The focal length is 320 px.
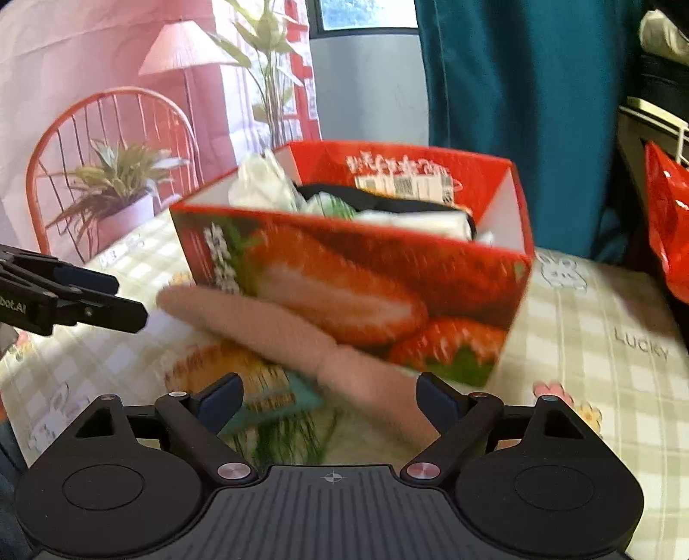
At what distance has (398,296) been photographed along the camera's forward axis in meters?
0.211

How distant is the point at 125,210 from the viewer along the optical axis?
1.765ft

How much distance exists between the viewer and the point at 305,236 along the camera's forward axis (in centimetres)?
21.5

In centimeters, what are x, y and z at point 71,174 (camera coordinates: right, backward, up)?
(-46.5, -40.6, 22.9)

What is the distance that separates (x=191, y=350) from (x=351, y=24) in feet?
6.908

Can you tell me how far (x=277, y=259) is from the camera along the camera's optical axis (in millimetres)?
241

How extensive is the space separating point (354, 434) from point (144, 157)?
2.090 ft

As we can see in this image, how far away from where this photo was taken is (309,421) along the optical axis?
0.230 metres

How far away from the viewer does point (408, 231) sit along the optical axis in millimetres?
181

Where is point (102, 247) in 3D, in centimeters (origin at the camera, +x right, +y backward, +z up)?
(-44.8, -51.5, 10.7)

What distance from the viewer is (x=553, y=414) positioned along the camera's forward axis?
71 millimetres

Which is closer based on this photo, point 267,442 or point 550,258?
point 267,442

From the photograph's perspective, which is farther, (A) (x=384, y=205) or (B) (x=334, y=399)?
(A) (x=384, y=205)

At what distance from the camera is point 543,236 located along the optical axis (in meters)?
0.398

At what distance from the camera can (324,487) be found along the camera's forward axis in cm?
5.3

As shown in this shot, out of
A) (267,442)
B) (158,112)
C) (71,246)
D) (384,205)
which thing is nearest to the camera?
(267,442)

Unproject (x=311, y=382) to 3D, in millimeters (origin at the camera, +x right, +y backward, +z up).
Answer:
(-13, -227, -58)

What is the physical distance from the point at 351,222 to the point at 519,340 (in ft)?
0.661

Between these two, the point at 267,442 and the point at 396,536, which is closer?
the point at 396,536

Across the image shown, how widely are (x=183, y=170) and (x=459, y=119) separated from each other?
573mm

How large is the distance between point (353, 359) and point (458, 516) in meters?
0.173

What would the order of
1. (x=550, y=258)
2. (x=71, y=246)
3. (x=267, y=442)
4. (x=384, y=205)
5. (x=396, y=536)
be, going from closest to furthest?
(x=396, y=536)
(x=267, y=442)
(x=384, y=205)
(x=550, y=258)
(x=71, y=246)

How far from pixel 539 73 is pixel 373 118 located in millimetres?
1683
